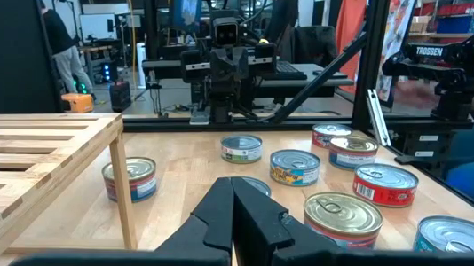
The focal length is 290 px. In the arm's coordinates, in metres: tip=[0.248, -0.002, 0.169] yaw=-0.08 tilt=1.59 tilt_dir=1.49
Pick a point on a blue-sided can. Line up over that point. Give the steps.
Blue-sided can: pixel (449, 234)
Going straight down, the gripper lands: below the picture
Gap right in the picture ~ 0.252 m
Gap up in the picture ~ 0.167 m
Picture right, in the arm's axes = (cos(yaw), sin(yaw)) = (cos(-0.08), sin(-0.08)) = (0.997, -0.080)
Picture up, in the arm's axes = (-sin(yaw), cos(yaw)) = (0.080, 0.997)
Move = gap right * picture right + gap up * picture up = 0.252 * (0.997, -0.080) + 0.167 * (0.080, 0.997) = (0.265, 0.146) m
Goal = tip + move = (0.248, -0.002) + (0.265, 0.146) = (0.513, 0.144) m
Length of the move = sqrt(0.265**2 + 0.146**2) = 0.303 m
Lined up before moving (within 0.02 m)? 0.303 >= 0.02, so no
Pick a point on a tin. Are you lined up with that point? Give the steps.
Tin: pixel (343, 217)
Going straight down, the gripper lands: below the picture
Gap right in the picture ~ 0.143 m
Gap up in the picture ~ 0.186 m
Picture right, in the arm's axes = (cos(yaw), sin(yaw)) = (cos(-0.08), sin(-0.08)) = (0.997, -0.080)
Picture up, in the arm's axes = (-sin(yaw), cos(yaw)) = (0.080, 0.997)
Move = gap right * picture right + gap up * picture up = 0.143 * (0.997, -0.080) + 0.186 * (0.080, 0.997) = (0.157, 0.174) m
Goal = tip + move = (0.248, -0.002) + (0.157, 0.174) = (0.405, 0.172) m
Length of the move = sqrt(0.157**2 + 0.174**2) = 0.234 m
Lined up (within 0.02 m)? 0.234 >= 0.02, so no
